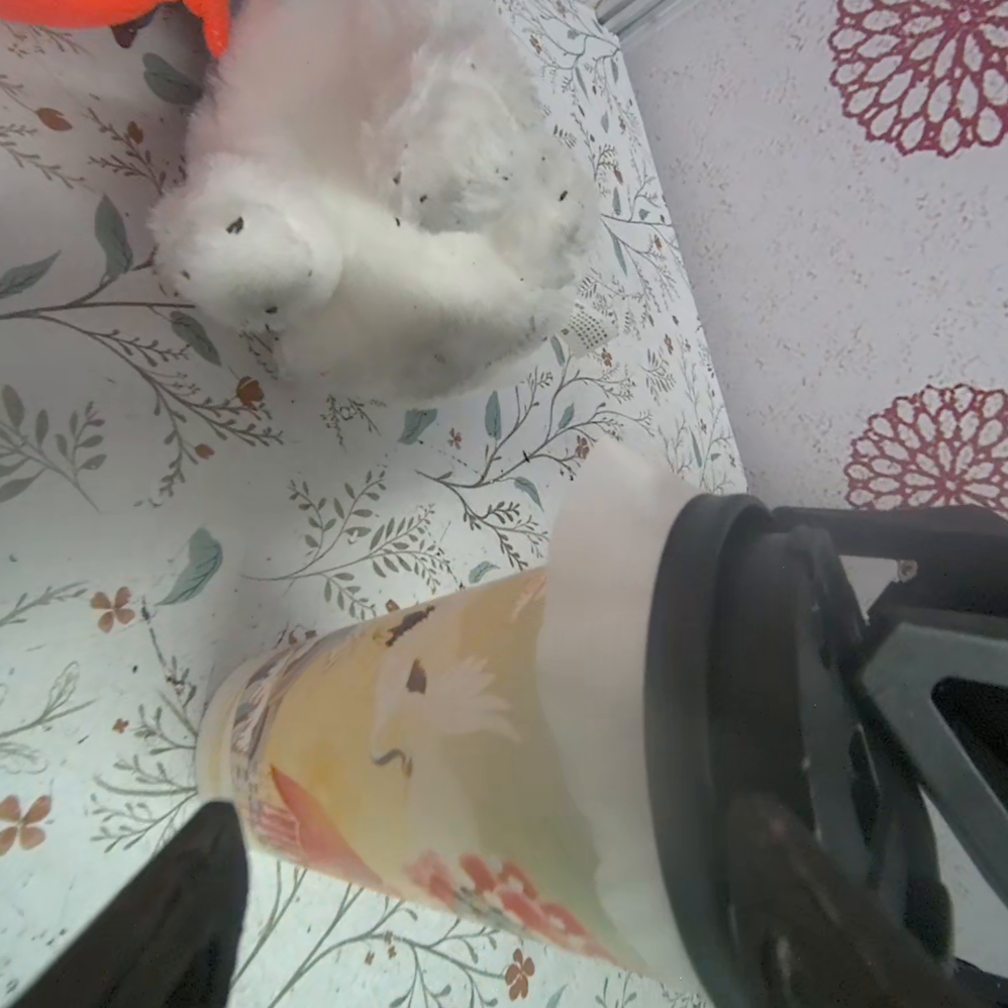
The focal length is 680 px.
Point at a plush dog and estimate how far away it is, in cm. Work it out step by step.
Location: (434, 253)
Edges: (206, 95), (566, 147)
Apparent size = √((566 − 206)² + (147 − 95)²) = 364 px
Actual size ≈ 12.3 cm
Distance from the camera = focal length × actual size / apparent size = 680 × 12.3 / 364 = 23.0 cm
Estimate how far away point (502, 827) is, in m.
0.12
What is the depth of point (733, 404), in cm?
73.4
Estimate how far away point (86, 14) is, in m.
0.20
